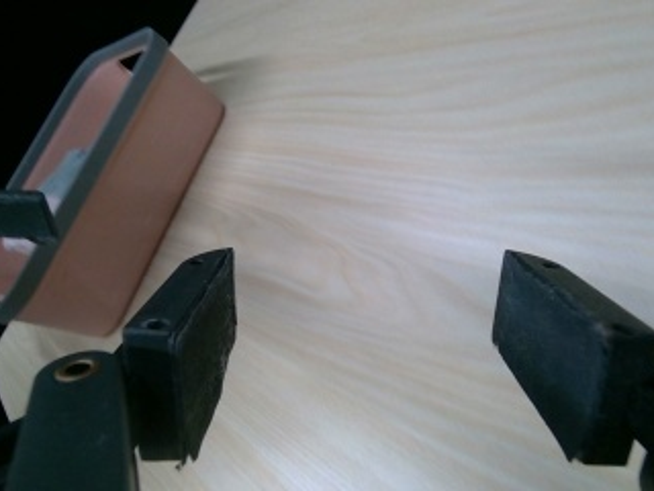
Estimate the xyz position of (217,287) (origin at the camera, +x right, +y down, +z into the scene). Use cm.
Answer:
(-2.2, 0.8, 8.8)

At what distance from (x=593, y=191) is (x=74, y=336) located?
0.43 meters

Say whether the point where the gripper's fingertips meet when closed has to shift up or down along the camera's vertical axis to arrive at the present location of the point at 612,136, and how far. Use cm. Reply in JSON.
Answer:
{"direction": "up", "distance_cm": 5.5}

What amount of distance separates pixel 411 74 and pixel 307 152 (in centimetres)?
8.7

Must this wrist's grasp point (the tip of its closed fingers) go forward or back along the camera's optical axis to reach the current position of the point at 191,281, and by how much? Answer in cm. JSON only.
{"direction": "back", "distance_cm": 2.7}

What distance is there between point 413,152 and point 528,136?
0.06 meters

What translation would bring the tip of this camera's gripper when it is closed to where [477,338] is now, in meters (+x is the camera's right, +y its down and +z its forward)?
(0.056, 0.031, 0.077)

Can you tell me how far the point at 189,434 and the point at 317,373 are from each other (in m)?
0.17

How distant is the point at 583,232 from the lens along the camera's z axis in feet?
0.59

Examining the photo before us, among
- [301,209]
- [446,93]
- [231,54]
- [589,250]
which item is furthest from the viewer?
[231,54]

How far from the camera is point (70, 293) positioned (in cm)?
33.9

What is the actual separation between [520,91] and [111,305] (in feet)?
1.10

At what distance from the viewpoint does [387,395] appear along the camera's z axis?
0.20 m

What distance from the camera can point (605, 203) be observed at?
18.0 centimetres

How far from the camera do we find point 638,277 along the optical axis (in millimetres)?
162

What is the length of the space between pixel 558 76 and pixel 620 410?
19.4 cm

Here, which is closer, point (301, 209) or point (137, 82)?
point (301, 209)

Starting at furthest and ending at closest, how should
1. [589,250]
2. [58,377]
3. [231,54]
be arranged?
[231,54] > [589,250] > [58,377]

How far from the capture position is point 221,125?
0.42 m

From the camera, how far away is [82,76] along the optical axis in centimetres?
48.0

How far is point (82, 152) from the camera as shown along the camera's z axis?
434 mm

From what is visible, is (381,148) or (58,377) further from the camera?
(381,148)

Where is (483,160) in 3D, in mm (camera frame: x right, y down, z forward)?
(78, -43, 223)

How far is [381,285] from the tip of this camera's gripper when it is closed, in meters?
0.12

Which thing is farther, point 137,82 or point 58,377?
point 137,82

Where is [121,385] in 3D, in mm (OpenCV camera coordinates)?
(-29, 20, 62)

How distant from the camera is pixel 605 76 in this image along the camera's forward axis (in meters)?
0.20
